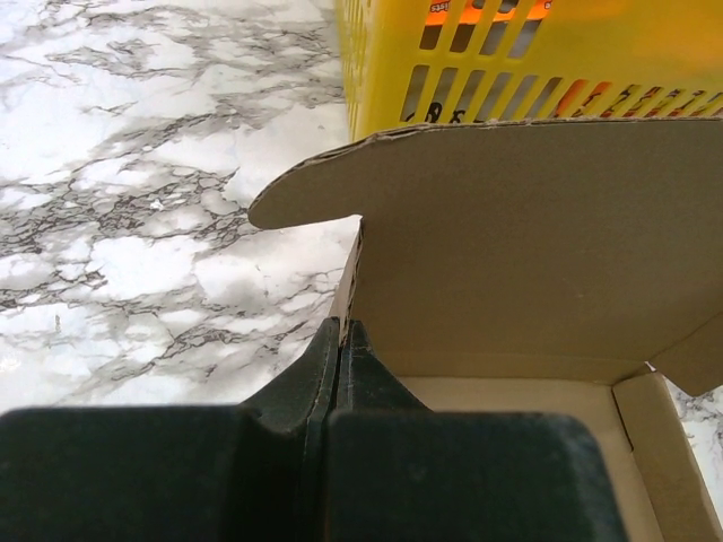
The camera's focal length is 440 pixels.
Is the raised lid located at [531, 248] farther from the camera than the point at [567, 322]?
Nope.
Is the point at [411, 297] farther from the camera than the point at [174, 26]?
Nope.
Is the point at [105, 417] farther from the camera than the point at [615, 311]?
Nope.
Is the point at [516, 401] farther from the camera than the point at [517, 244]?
Yep.
